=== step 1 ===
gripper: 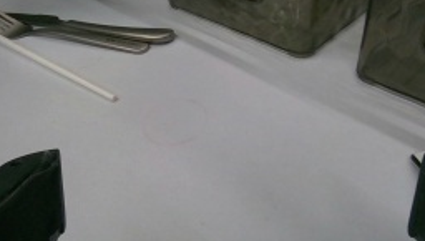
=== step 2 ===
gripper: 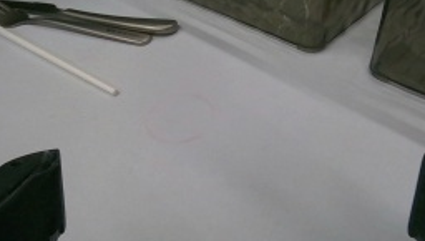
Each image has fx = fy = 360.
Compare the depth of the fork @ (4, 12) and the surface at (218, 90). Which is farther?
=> the fork @ (4, 12)
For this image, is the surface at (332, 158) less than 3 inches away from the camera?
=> no
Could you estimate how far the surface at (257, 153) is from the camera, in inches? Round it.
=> about 7 inches
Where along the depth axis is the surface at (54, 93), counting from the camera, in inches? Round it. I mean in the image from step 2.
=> about 9 inches
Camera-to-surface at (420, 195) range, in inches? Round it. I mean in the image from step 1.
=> about 3 inches
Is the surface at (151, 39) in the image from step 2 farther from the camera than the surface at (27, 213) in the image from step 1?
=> yes
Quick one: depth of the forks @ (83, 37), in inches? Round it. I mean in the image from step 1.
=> about 12 inches
